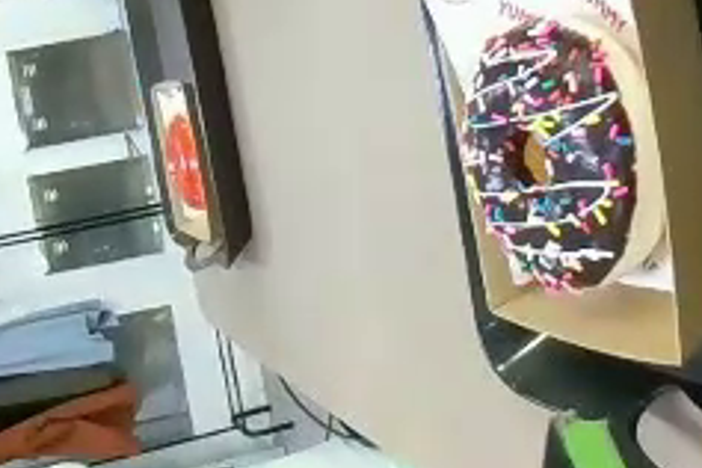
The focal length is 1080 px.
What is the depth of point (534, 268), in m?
0.363
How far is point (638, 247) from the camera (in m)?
0.318
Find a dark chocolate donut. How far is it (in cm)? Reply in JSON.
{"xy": [543, 134], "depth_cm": 34.3}
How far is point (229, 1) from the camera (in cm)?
85.6
